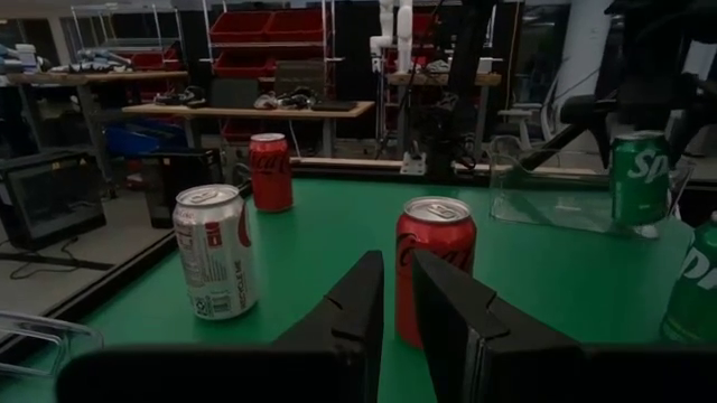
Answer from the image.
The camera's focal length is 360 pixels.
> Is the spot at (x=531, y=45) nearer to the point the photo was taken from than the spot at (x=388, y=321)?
Nope
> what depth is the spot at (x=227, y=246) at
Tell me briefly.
32.4 cm or so.
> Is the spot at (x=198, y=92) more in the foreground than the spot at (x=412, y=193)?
Nope
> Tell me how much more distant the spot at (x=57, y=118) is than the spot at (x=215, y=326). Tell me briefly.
Just about 286.8 cm.
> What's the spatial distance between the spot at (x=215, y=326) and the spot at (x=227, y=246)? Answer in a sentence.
I get 8.8 cm.
